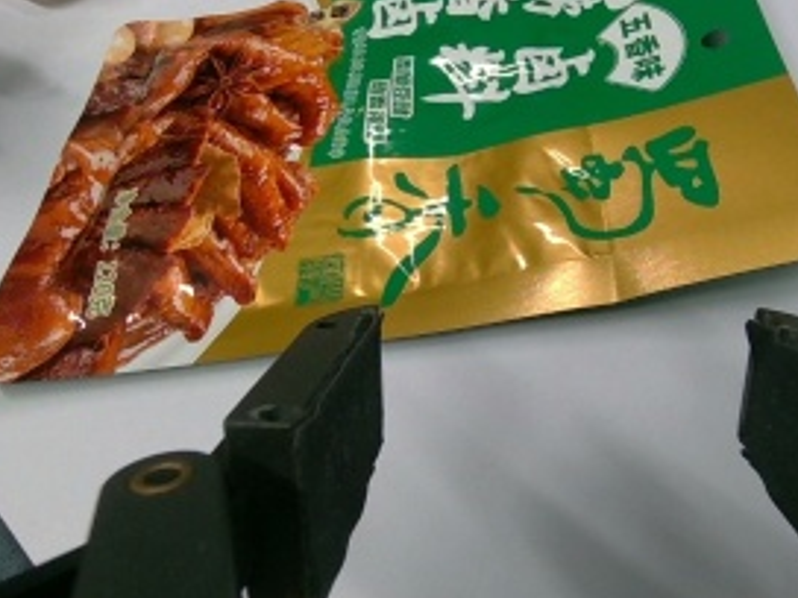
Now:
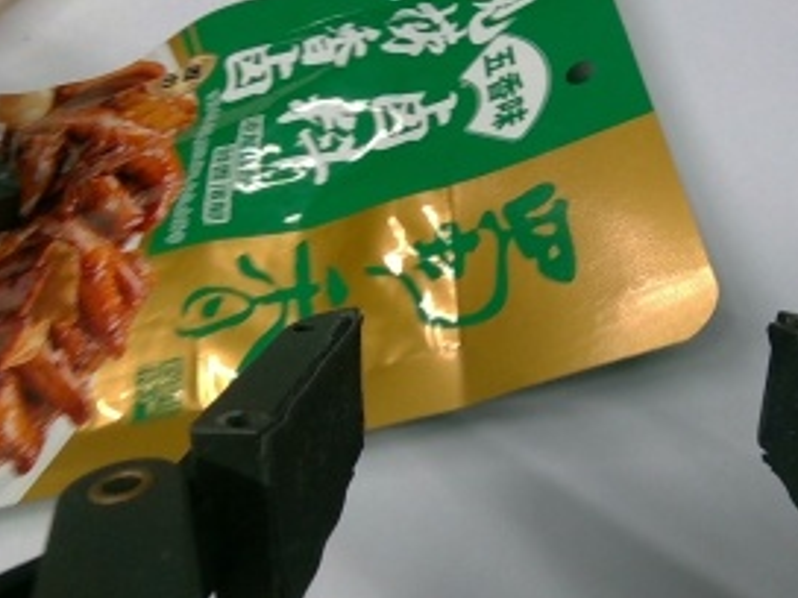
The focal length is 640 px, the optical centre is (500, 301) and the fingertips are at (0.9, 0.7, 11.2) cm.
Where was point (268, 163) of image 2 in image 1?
[420, 97]
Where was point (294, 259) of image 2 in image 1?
[448, 179]
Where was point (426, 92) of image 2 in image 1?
[565, 47]
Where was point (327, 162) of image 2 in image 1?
[473, 101]
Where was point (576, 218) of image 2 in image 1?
[716, 156]
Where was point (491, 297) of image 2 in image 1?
[638, 216]
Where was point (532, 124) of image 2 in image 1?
[670, 79]
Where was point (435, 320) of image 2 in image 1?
[585, 233]
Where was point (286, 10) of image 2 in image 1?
out of view
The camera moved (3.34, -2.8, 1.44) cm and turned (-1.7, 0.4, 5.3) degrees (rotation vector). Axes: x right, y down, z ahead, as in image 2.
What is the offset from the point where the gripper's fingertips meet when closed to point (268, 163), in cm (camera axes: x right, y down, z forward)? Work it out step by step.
In image 1: (420, 97)
Lens distortion: small
Without the rotation = (420, 97) rotated by (1.7, -0.4, -5.3) degrees = (395, 84)
Disparity in x = 395 − 268 = 127 px
Pixels from centre = 395 − 500 = -105 px
Depth = (focal length × move right − pixels from centre × move ahead) ÷ disparity = (640 × 3.34 − (-105) × 1.44) ÷ 127 = (2137.6 − (-151.2)) ÷ 127 = 2288.8 ÷ 127 = 18.0 cm
Right of the camera = (x − centre x) × depth ÷ focal length = (268 − 500) × 18.0 ÷ 640 = -6.5 cm
Down from the camera = (y − centre y) × depth ÷ focal length = (163 − 301) × 18.0 ÷ 640 = -3.9 cm
From the fingertips = (right, down, depth) − fingertips = (-6.5, -3.9, 18.0) − (0.9, 0.7, 11.2) = (-7.4, -4.6, 6.8) cm
Between the fingers? no
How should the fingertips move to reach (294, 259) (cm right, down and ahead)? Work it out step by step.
In image 1: (448, 179)
Lens distortion: small
Without the rotation = (448, 179) rotated by (1.7, -0.4, -5.3) degrees = (431, 165)
Disparity in x = 431 − 294 = 137 px
Pixels from centre = 431 − 500 = -69 px
Depth = (focal length × move right − pixels from centre × move ahead) ÷ disparity = (640 × 3.34 − (-69) × 1.44) ÷ 137 = (2137.6 − (-99.36)) ÷ 137 = 2236.96 ÷ 137 = 16.3 cm
Right of the camera = (x − centre x) × depth ÷ focal length = (294 − 500) × 16.3 ÷ 640 = -5.2 cm
Down from the camera = (y − centre y) × depth ÷ focal length = (259 − 301) × 16.3 ÷ 640 = -1.1 cm
From the fingertips = (right, down, depth) − fingertips = (-5.2, -1.1, 16.3) − (0.9, 0.7, 11.2) = (-6.1, -1.8, 5.1) cm
Between the fingers? no
